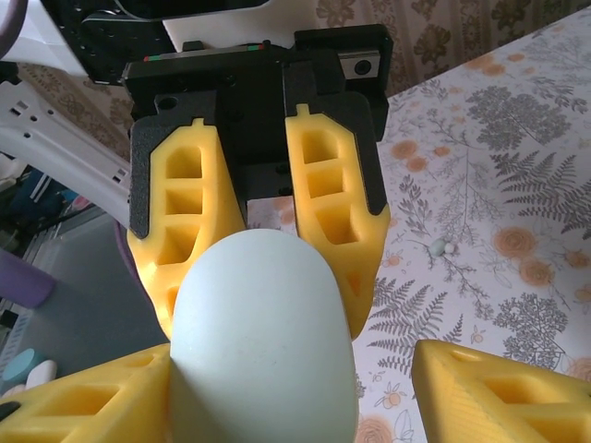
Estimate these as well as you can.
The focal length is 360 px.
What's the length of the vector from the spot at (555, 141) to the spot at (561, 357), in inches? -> ~10.7 in
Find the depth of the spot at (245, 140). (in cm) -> ~14.2 cm
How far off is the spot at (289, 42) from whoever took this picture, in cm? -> ~13.1 cm
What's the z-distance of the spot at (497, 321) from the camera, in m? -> ~0.348 m
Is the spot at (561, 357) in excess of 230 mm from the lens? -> yes
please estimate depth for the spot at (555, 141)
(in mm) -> ~445 mm
